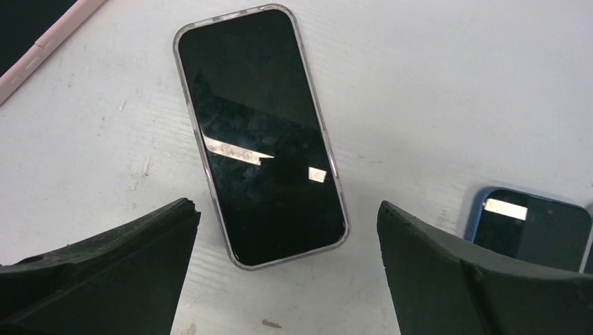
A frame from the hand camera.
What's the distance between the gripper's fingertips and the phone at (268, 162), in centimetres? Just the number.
4.3
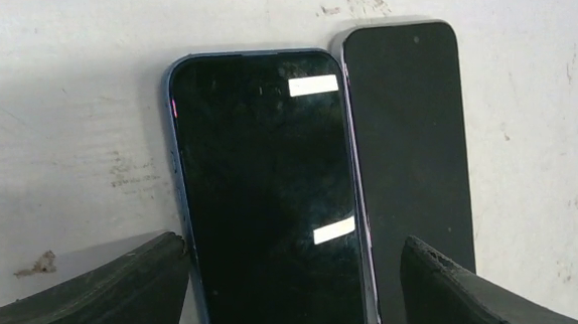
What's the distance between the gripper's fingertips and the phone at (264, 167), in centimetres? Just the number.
3.0
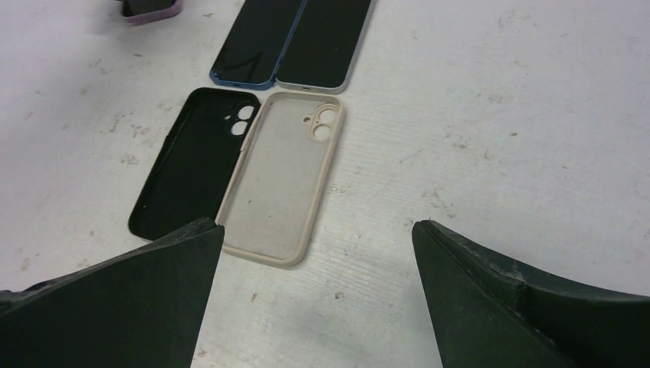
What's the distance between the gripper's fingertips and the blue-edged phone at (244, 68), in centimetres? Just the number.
23.6
